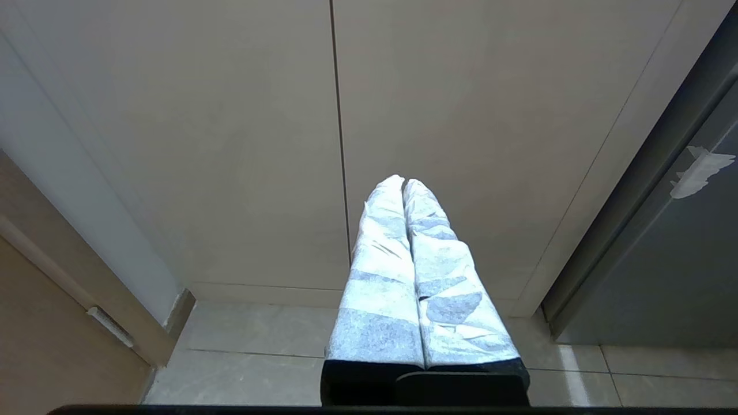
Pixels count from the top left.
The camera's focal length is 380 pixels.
Operator: Which has the lower depth value, the tiled floor at (259,346) or the cabinet doors at (230,144)?
Robot: Going with the cabinet doors.
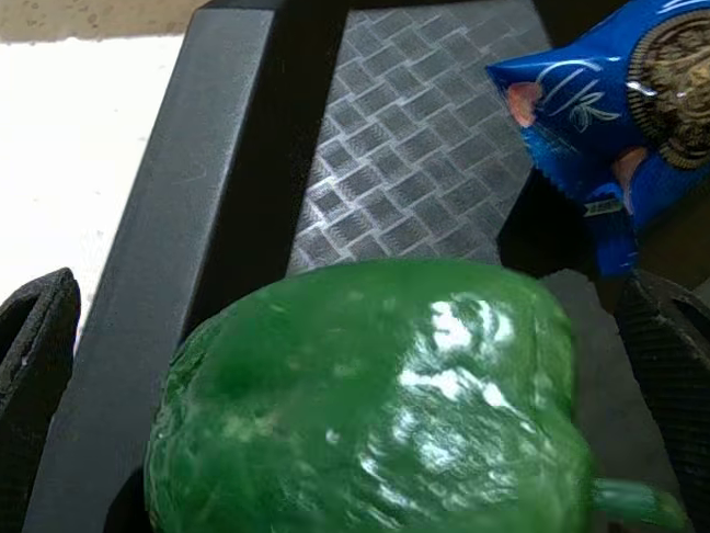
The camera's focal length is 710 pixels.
Operator: Which has the lower depth value, the spot at pixel (655,156) or the spot at pixel (4,49)?
Robot: Going with the spot at pixel (655,156).
